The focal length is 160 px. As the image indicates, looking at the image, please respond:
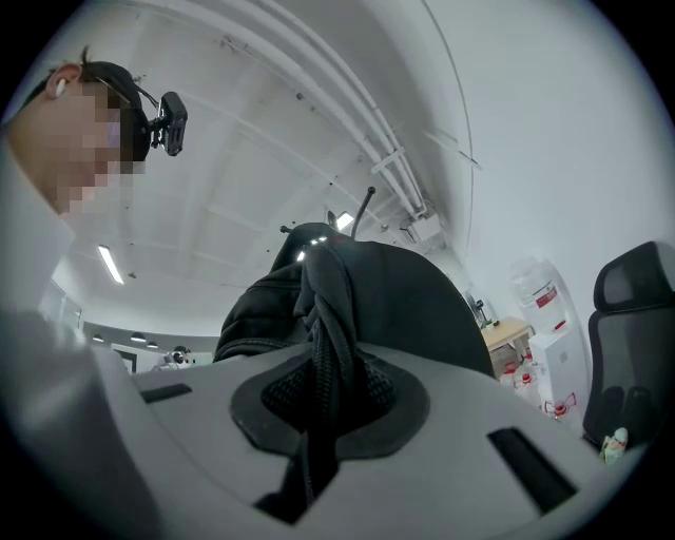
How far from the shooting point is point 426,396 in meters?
0.05

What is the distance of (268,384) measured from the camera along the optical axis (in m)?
0.06

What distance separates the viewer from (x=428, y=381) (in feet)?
0.19

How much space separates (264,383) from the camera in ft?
0.18

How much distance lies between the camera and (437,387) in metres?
0.05
